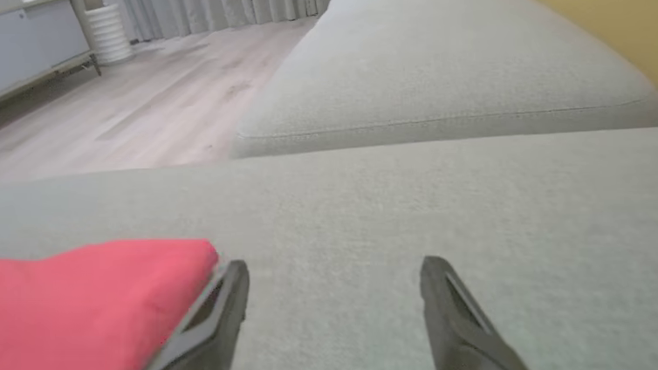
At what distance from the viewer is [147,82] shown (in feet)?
8.151

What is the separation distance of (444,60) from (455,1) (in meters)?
0.432

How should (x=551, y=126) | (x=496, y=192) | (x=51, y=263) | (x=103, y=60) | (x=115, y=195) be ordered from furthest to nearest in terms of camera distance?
(x=103, y=60), (x=551, y=126), (x=115, y=195), (x=496, y=192), (x=51, y=263)

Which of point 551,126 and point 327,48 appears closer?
point 551,126

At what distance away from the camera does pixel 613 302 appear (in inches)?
7.13

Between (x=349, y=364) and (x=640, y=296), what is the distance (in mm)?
131

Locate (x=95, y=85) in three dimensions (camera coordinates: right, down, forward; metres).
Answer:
(-1.410, -0.598, 2.677)

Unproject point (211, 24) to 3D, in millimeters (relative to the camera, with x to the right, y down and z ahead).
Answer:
(-960, -1297, 3697)

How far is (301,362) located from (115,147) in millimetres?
1649

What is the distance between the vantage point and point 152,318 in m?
0.184

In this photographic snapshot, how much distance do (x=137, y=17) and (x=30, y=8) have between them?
4.733 ft

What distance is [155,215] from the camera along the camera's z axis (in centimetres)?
31.3

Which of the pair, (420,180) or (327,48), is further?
(327,48)

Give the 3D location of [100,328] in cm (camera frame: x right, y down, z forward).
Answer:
(-9.7, 6.0, 17.5)

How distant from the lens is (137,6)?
3708 mm

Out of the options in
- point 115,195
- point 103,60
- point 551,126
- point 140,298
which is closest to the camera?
point 140,298

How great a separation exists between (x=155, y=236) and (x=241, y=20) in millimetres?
3679

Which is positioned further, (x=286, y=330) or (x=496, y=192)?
(x=496, y=192)

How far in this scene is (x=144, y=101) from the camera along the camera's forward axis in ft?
7.048

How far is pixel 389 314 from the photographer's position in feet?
0.629

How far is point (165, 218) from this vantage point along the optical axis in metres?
0.307

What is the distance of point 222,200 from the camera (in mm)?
319

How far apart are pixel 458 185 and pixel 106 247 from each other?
21.9cm
